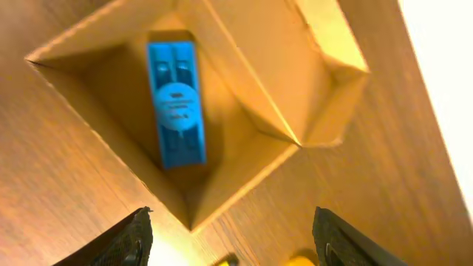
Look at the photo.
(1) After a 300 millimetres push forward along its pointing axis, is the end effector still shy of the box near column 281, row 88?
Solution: No.
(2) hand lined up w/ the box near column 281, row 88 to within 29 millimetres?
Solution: No.
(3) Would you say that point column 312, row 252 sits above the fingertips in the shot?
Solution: No.
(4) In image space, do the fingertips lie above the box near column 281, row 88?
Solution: No.
